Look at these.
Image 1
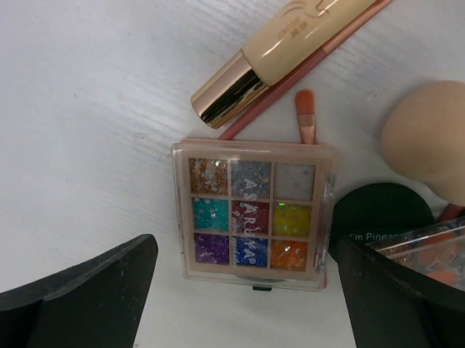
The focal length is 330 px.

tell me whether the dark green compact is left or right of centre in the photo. right
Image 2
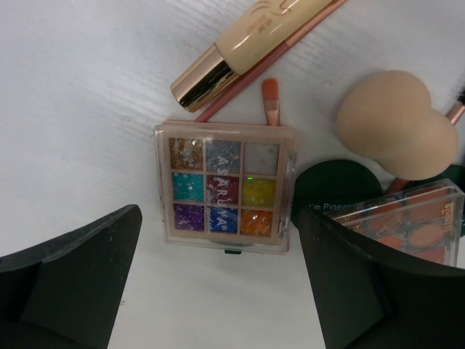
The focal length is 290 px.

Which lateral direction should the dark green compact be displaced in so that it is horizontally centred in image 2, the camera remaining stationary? left
